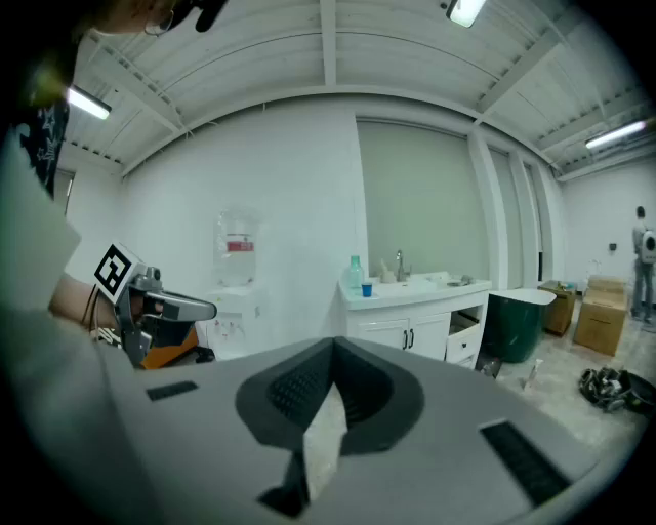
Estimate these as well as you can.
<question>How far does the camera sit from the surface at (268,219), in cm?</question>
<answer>124.3 centimeters</answer>
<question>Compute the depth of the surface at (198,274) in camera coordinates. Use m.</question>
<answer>1.252 meters</answer>
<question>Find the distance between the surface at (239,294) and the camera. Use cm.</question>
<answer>74.1 centimeters</answer>
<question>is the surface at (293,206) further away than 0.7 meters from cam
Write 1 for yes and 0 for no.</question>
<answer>1</answer>
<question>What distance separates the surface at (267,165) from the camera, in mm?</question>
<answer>1229 millimeters</answer>
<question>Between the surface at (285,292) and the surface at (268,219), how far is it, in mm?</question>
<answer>639 millimeters</answer>
